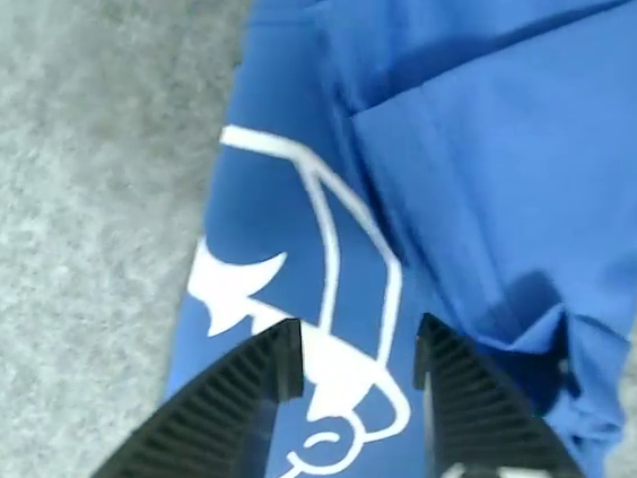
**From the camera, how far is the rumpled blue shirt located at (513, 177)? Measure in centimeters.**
14.1 cm

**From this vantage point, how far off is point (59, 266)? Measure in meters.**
0.179 m

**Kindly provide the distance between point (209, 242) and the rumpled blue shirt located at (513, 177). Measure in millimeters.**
94 mm

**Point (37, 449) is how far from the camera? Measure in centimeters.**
19.8 cm

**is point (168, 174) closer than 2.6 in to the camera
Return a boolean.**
false

